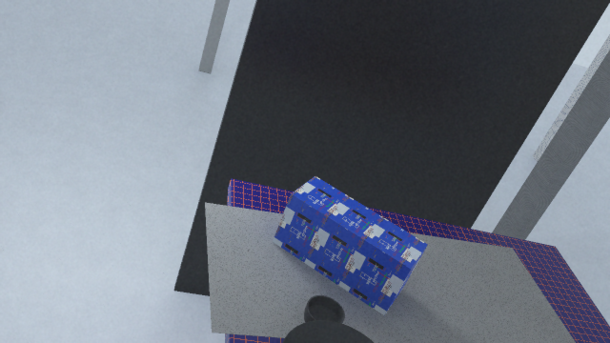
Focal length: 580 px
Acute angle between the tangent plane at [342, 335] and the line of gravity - 46 degrees
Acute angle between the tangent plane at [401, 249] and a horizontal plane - 0 degrees
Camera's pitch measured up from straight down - 59 degrees
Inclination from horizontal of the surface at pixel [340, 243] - 90 degrees
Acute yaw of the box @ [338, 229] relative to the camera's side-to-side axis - 30 degrees
